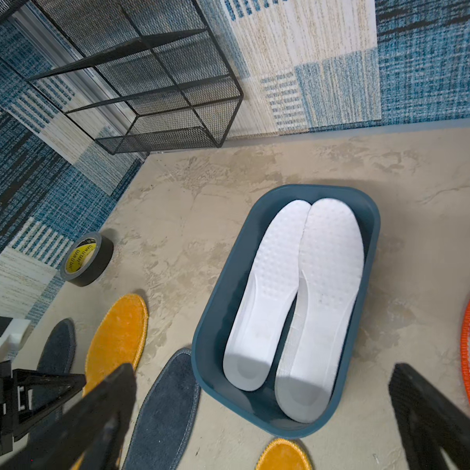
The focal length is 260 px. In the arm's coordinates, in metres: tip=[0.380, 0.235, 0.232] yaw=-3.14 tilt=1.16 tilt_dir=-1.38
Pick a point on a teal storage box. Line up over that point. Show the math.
Teal storage box: pixel (251, 412)
Spot straight below the gripper: (354, 427)
Gap right in the picture ~ -0.083 m
Gap up in the picture ~ 0.009 m
Picture right, in the arm's axes = (cos(yaw), sin(yaw)) = (cos(-3.14), sin(-3.14)) = (-1.000, -0.002)
Picture up, in the arm's axes = (-sin(yaw), cos(yaw)) = (0.002, -1.000)
Move = gap right * picture right + gap up * picture up = -0.083 * (-1.000, -0.002) + 0.009 * (0.002, -1.000) = (0.083, -0.009) m
New position = tip + move = (0.380, 0.235) + (0.083, -0.009) = (0.463, 0.226) m
Length of the move = sqrt(0.083**2 + (-0.009)**2) = 0.083 m
Already lined up (within 0.02 m)? 0.083 >= 0.02, so no
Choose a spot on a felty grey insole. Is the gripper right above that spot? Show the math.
Felty grey insole: pixel (170, 404)
Spot straight below the gripper: (354, 427)
Gap right in the picture ~ -0.218 m
Gap up in the picture ~ 0.025 m
Picture right, in the arm's axes = (cos(yaw), sin(yaw)) = (cos(-3.14), sin(-3.14)) = (-1.000, -0.002)
Picture up, in the arm's axes = (-sin(yaw), cos(yaw)) = (0.002, -1.000)
Move = gap right * picture right + gap up * picture up = -0.218 * (-1.000, -0.002) + 0.025 * (0.002, -1.000) = (0.218, -0.025) m
New position = tip + move = (0.380, 0.235) + (0.218, -0.025) = (0.598, 0.210) m
Length of the move = sqrt(0.218**2 + (-0.025)**2) = 0.219 m
Lined up (within 0.02 m)? 0.219 >= 0.02, so no
